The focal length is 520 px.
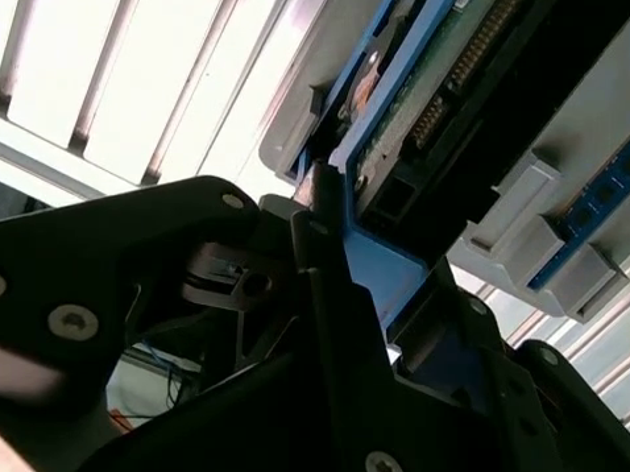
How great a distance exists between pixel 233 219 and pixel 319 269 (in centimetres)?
2.2

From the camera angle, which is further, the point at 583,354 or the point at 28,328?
the point at 583,354

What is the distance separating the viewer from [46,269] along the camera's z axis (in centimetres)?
7.5

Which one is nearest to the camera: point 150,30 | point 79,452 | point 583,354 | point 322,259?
point 79,452

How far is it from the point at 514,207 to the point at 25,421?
246mm

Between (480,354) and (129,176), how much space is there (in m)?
0.232

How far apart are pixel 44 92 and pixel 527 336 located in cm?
30.6

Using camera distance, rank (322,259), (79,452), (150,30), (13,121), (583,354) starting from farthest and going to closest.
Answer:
(583,354) → (13,121) → (150,30) → (322,259) → (79,452)

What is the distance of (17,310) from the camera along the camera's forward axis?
0.067m

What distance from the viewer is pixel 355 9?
232 millimetres

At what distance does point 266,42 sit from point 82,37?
0.283 ft

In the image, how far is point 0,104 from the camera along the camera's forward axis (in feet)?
0.879

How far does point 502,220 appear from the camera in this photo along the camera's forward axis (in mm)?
269

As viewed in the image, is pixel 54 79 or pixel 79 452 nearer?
pixel 79 452

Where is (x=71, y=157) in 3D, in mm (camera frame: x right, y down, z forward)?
(-127, -41, 277)

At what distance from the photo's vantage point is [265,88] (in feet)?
0.839

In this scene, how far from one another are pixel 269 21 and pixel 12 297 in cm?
20.3

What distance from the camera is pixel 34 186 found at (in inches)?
11.24

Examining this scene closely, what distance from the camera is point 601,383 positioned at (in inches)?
13.46

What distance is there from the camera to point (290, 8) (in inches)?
9.36

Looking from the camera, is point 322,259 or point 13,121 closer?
point 322,259

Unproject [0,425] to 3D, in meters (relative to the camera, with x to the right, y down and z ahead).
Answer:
(-0.039, 0.023, 0.064)

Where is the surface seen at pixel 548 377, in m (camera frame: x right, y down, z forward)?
(0.049, 0.030, 0.107)
